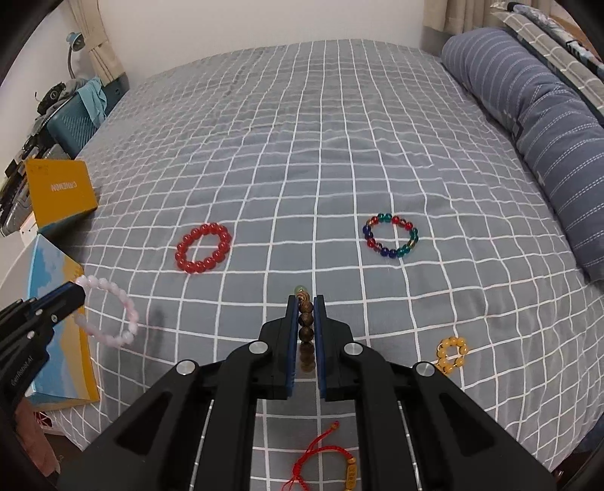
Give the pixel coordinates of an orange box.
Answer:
[60, 193]

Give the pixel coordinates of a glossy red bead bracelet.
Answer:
(203,248)

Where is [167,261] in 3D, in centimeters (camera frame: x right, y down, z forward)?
(-18.1, 2.0, 26.0)

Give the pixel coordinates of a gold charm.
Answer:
(351, 474)

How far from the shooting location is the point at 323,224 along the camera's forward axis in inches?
10.80

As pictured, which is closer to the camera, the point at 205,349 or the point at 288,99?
the point at 205,349

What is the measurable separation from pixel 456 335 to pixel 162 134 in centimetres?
72.7

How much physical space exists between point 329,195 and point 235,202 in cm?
12.9

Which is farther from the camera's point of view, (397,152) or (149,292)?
(397,152)

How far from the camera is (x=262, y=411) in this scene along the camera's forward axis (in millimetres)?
171

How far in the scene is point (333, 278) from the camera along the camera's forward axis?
0.236 metres

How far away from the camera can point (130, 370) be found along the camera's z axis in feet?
0.612

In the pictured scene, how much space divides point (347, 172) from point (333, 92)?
324mm

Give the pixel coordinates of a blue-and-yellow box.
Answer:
(62,354)

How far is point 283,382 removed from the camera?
0.198 ft

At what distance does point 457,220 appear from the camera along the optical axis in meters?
0.266

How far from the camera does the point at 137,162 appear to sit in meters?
0.418

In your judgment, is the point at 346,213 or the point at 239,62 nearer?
the point at 346,213

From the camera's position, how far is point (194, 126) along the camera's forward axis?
465mm

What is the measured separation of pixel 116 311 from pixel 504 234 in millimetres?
547

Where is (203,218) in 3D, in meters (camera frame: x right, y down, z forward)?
(-0.144, -0.038, 0.297)
